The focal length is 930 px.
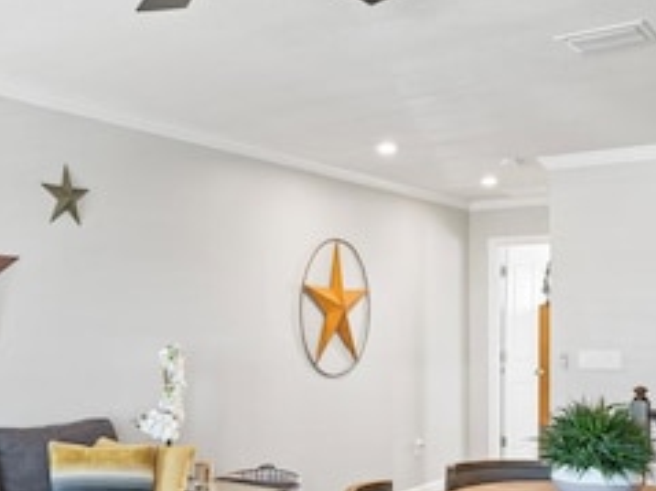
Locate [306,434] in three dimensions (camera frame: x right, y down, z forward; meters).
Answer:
(-0.16, 1.26, 6.09)

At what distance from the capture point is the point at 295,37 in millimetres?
3656

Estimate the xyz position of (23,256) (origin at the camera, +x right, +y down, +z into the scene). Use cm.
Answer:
(-142, 5, 418)

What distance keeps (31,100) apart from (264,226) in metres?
1.93

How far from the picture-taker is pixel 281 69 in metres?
4.08

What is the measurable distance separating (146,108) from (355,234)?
2.44 metres

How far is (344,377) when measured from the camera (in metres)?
6.56

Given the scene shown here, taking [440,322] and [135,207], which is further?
[440,322]

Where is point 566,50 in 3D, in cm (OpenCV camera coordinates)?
(94, -78, 395)

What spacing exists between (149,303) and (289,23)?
1963 millimetres

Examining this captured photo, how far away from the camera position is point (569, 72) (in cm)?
428

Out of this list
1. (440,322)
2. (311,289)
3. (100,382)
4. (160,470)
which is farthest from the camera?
(440,322)

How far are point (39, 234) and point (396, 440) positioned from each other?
380 cm

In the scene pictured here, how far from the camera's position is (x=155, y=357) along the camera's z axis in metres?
4.91

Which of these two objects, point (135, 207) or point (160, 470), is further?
point (135, 207)

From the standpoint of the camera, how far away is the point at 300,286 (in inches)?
240

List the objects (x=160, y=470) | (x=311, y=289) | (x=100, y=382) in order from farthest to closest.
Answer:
(x=311, y=289)
(x=100, y=382)
(x=160, y=470)

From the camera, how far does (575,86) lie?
4.52 m

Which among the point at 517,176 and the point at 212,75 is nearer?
the point at 212,75

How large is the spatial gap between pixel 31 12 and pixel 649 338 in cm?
434

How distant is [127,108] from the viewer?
4.64 metres

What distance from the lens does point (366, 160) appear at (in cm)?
623

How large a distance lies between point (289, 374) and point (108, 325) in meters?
1.65
